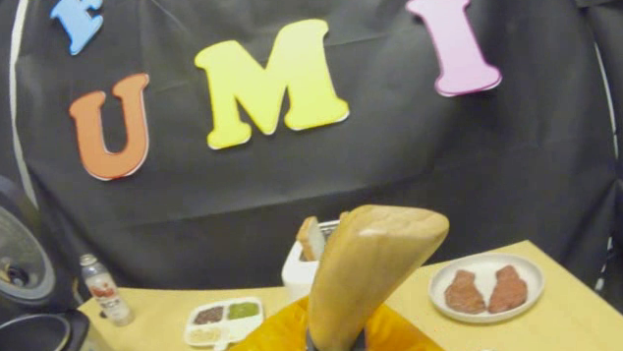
Measured in 3D, the distance from the wooden spoon near (373,274) to the spot at pixel (478,104) is seventy-two centimetres.
The wooden spoon near (373,274) lies at roughly nine centimetres from the camera.
The depth at the spot at pixel (478,104) is sixty-five centimetres.
The camera is separated from the spot at pixel (91,103) by seventy-four centimetres.
The Euclidean distance from the spot at pixel (557,346) to the spot at pixel (371,121) measures sixty-three centimetres.
The Euclidean distance from the spot at pixel (411,347) to the spot at pixel (230,282) measures eighty centimetres.
